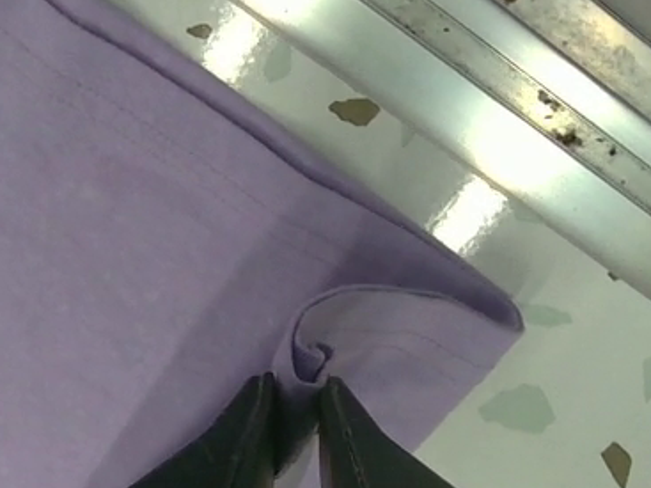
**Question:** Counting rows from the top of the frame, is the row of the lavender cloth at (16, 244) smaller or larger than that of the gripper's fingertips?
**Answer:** smaller

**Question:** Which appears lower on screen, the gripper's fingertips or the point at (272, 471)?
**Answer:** the point at (272, 471)

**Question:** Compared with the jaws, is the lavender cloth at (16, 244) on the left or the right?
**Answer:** left

